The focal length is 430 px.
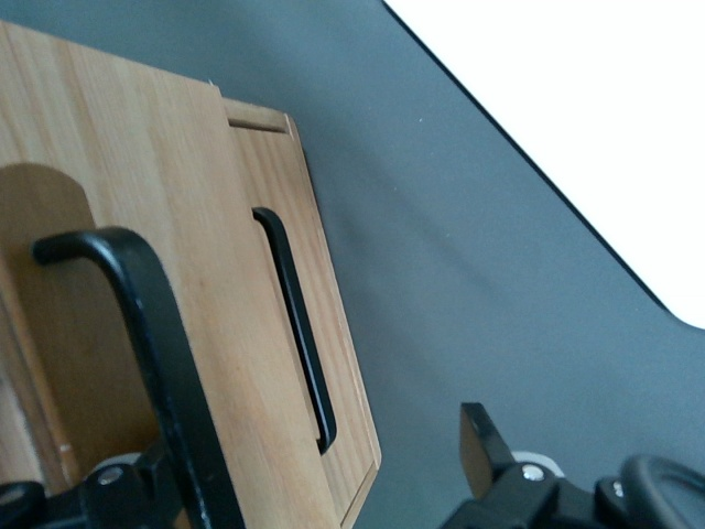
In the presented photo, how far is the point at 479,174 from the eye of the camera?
0.335 meters

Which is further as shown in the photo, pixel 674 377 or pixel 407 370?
pixel 407 370

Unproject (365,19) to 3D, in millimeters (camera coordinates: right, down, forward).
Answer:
(6, -197, 338)

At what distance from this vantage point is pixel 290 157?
358 millimetres

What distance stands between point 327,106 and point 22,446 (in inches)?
12.59

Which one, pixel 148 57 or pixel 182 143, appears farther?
pixel 148 57

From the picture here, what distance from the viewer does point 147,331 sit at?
0.354ft

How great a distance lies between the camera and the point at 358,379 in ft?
1.332

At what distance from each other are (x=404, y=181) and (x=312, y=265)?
0.105m

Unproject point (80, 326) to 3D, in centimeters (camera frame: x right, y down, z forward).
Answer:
(-8.7, 1.9, 13.2)

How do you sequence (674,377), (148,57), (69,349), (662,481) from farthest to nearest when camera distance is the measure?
(148,57), (674,377), (69,349), (662,481)

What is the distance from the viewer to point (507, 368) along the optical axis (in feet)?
1.186

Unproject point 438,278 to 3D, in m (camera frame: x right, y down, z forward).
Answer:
(0.070, 0.011, 0.365)

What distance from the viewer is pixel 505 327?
35.5 cm

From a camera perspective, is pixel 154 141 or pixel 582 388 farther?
pixel 582 388

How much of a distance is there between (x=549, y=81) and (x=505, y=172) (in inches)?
2.74

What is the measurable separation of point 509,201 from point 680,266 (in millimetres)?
126

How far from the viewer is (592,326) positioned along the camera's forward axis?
1.083 ft

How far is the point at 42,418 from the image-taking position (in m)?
0.119

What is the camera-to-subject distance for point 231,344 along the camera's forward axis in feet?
0.626

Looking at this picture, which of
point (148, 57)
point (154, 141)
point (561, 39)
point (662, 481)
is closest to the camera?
point (662, 481)

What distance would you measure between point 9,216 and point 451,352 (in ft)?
1.074

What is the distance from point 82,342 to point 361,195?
10.73 inches
